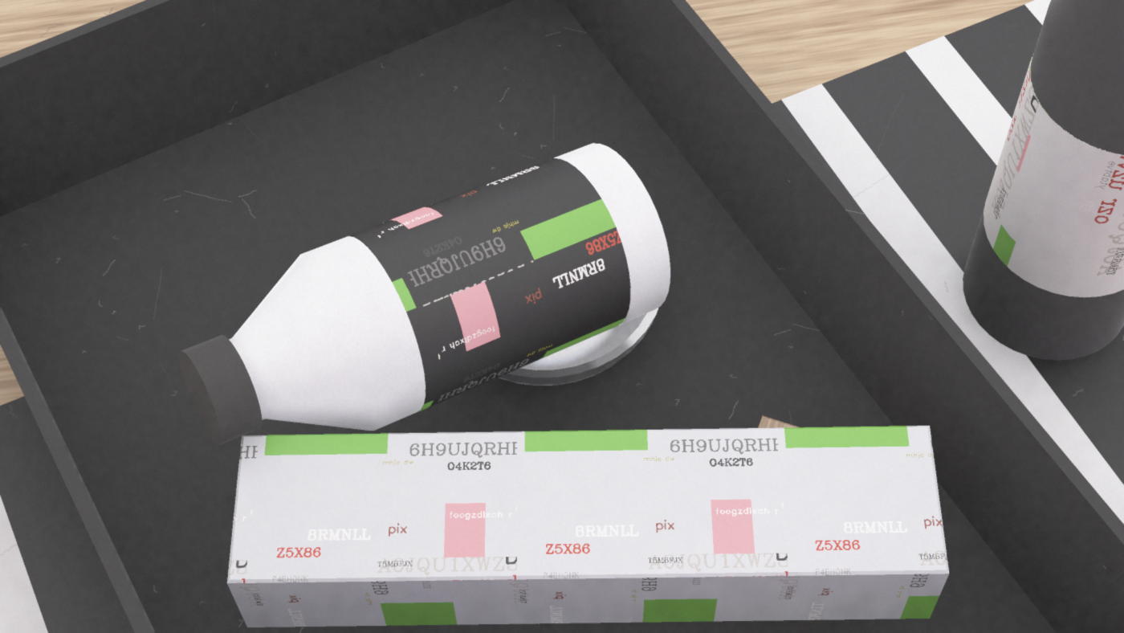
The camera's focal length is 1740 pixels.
depth of the bottle at pixel (440, 300):
51.6 cm
the box at pixel (587, 527) depth from viewpoint:
50.1 cm
foreground pick, the point at (42, 126) vs the point at (1052, 83):
the point at (1052, 83)
